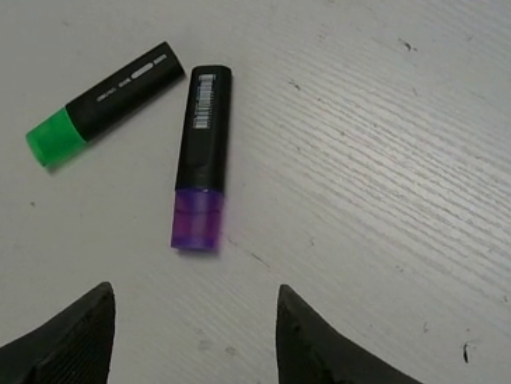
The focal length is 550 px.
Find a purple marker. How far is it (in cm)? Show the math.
Location: (196, 205)
Edges: (195, 249), (209, 66)
Span in the image = sqrt((209 - 195)^2 + (249 - 66)^2) = 184 px
Physical span: about 10.4 cm
Depth = focal length * physical span / span in the image = 550 * 10.4 / 184 = 31.1 cm
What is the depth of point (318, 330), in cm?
11.0
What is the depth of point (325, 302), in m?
0.284
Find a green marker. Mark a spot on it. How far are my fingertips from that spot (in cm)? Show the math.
Where the fingertips would meet: pixel (194, 296), depth: about 14.9 cm
Green marker: pixel (53, 142), depth: about 33.2 cm
Ahead = object depth - fingertip depth = 33.2 - 14.9 = 18.3 cm
Right of the fingertips: about -9.3 cm
Down from the fingertips: about -7.3 cm
Distance = sqrt(ahead^2 + right^2 + down^2) = sqrt(18.3^2 + (-9.3)^2 + (-7.3)^2) = 21.8 cm
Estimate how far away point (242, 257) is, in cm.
30.2
